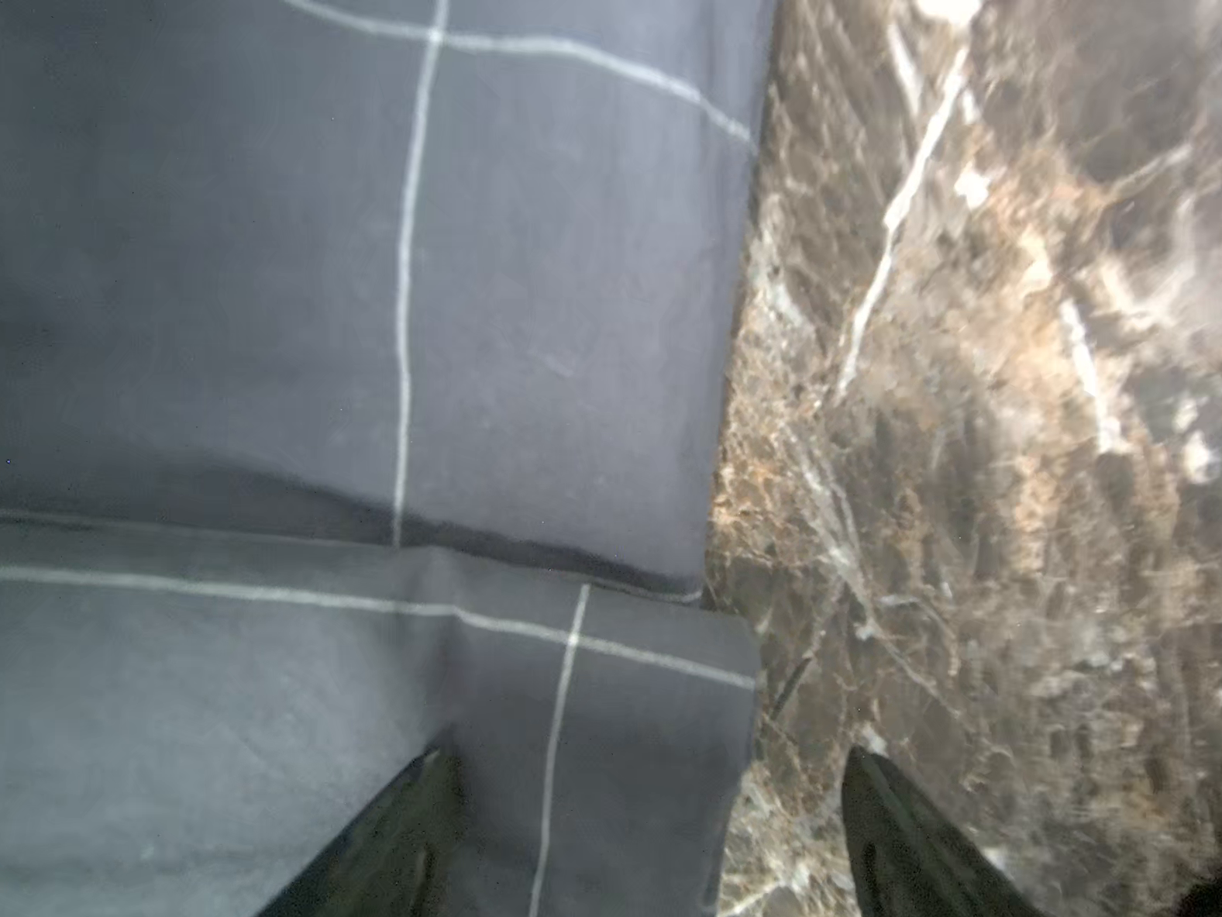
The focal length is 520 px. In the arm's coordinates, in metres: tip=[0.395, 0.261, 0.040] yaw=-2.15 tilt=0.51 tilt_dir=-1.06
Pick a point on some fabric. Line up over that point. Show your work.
Fabric: pixel (321, 266)
Where the gripper would land: (642, 763)
Offset right in the picture ≈ -0.056 m
Offset up in the picture ≈ 0.084 m
Picture right, in the arm's axes = (cos(yaw), sin(yaw)) = (cos(-2.15), sin(-2.15)) = (-0.547, -0.837)
Picture up, in the arm's axes = (-sin(yaw), cos(yaw)) = (0.837, -0.547)
Move = offset right × picture right + offset up × picture up = -0.056 × (-0.547, -0.837) + 0.084 × (0.837, -0.547) = (0.101, 0.001) m
New position = tip + move = (0.395, 0.261) + (0.101, 0.001) = (0.496, 0.262) m
Distance to move = √(0.101² + 0.001²) = 0.101 m
Lined up before moving (within 0.02 m)? 0.101 ≥ 0.02, so no
